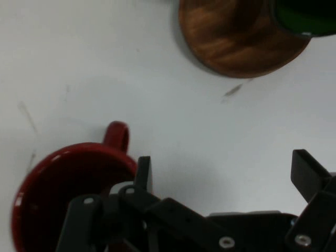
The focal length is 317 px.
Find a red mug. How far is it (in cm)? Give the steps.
Location: (58, 195)
Edge pixels: (12, 238), (129, 131)
Size in the image = sqrt((129 - 12)^2 + (238 - 131)^2) = 159 px
True size: about 12.5 cm
Depth = focal length * true size / size in the image = 317 * 12.5 / 159 = 24.9 cm
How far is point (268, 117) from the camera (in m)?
0.331
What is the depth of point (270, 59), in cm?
33.9
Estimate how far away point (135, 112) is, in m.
0.332
